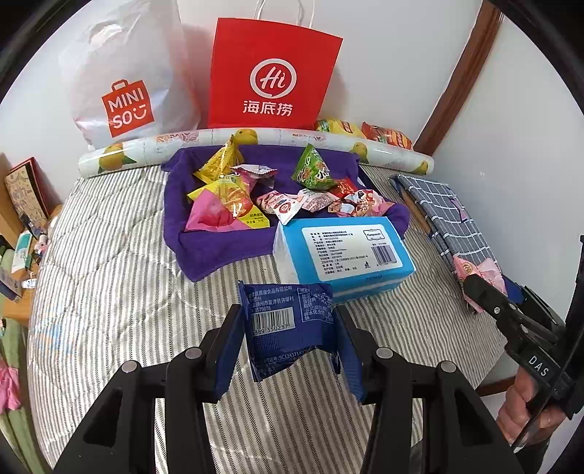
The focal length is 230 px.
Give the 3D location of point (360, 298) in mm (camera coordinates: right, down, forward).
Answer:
(91, 57, 267)

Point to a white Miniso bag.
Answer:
(124, 84)

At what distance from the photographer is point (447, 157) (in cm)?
56.4

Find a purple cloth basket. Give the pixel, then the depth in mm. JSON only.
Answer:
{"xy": [214, 248], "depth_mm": 235}

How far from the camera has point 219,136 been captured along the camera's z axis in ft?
1.090

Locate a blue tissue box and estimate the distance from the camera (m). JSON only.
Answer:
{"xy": [346, 251], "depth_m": 0.228}

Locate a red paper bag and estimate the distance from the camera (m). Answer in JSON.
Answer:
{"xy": [272, 77], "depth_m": 0.305}

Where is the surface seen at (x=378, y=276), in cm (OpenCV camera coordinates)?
(9.6, 2.5, 22.4)

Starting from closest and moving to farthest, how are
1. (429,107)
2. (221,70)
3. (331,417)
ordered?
(331,417) < (221,70) < (429,107)

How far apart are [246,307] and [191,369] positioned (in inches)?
1.93

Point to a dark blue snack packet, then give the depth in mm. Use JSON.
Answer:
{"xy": [287, 324], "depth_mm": 105}

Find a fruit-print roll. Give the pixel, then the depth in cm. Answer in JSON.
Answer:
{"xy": [153, 150], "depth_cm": 29.9}

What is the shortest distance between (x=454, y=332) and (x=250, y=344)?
0.334 metres

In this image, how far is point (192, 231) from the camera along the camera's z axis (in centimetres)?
22.5

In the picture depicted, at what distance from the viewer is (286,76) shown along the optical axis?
12.19 inches

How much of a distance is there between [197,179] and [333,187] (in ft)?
0.710

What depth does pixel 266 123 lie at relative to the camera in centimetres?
38.9

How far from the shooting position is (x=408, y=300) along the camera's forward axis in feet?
0.916

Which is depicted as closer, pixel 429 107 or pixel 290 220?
pixel 290 220

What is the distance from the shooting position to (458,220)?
421mm

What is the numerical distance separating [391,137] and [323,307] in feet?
2.036

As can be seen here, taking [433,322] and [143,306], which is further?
[433,322]

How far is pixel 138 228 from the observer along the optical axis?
10.11 inches
